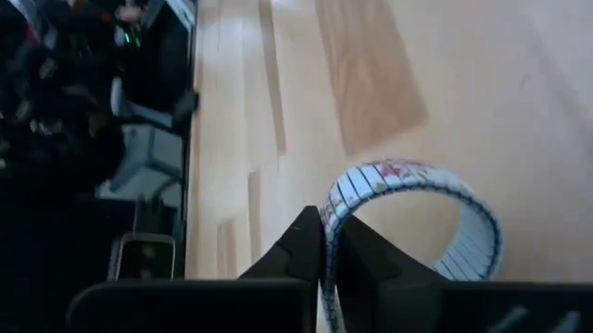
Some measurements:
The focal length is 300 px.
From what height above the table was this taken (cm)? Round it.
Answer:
12
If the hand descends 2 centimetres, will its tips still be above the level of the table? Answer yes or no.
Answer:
yes
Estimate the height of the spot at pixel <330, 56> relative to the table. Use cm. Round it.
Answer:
0
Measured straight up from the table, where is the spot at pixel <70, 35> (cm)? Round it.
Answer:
11
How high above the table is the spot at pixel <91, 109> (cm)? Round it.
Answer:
6
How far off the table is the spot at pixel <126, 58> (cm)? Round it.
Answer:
3
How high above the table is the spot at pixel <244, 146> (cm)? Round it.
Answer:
0
